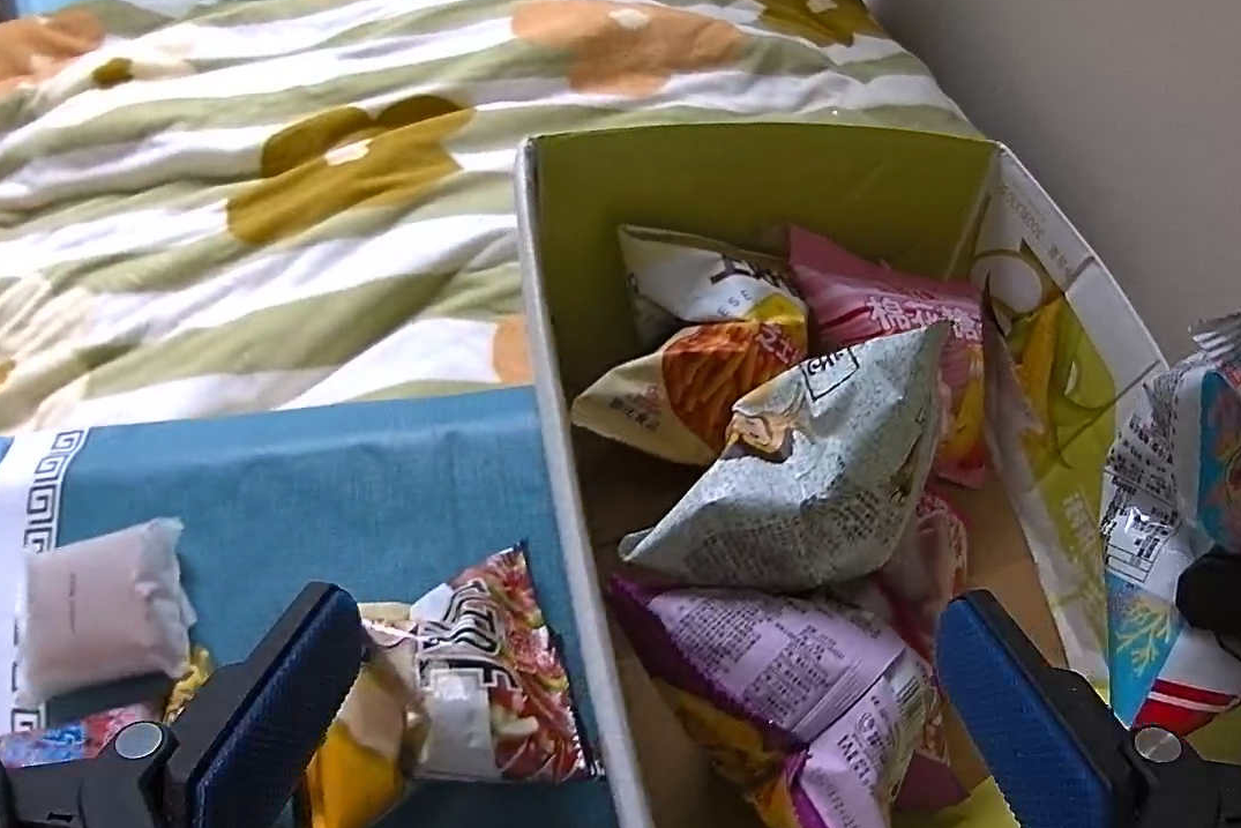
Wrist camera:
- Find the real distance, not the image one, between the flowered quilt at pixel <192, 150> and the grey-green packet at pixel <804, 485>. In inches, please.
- 30.6 inches
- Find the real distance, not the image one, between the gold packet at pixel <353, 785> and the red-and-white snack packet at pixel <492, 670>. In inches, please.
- 2.4 inches
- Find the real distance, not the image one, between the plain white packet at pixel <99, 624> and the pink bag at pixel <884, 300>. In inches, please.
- 14.7 inches
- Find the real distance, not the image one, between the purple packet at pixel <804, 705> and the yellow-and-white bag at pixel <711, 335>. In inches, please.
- 5.7 inches
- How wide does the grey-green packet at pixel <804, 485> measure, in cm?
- 6.9 centimeters
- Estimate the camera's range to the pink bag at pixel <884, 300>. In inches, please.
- 11.9 inches
